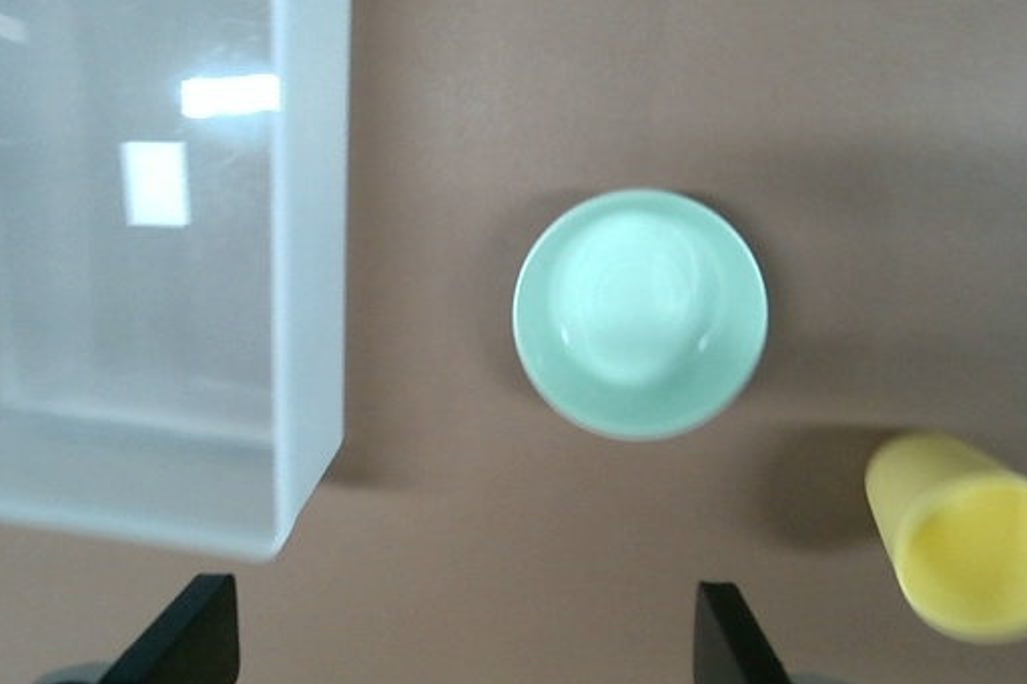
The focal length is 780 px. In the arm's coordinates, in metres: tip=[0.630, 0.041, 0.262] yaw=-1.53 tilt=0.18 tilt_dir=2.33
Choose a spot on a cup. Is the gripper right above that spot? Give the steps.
Cup: at (985, 546)
Spot straight below the gripper: (564, 346)
Gap right in the picture ≈ 0.212 m
Gap up in the picture ≈ -0.096 m
Picture right, in the arm's axes = (cos(yaw), sin(yaw)) = (cos(-1.53), sin(-1.53)) = (0.041, -0.999)
Picture up, in the arm's axes = (-sin(yaw), cos(yaw)) = (0.999, 0.041)
Move = gap right × picture right + gap up × picture up = 0.212 × (0.041, -0.999) + (-0.096) × (0.999, 0.041) = (-0.087, -0.216) m
Goal = tip + move = (0.630, 0.041) + (-0.087, -0.216) = (0.543, -0.175) m
Distance to move = √((-0.087)² + (-0.216)²) = 0.233 m
Lined up (within 0.02 m)? 0.233 ≥ 0.02, so no
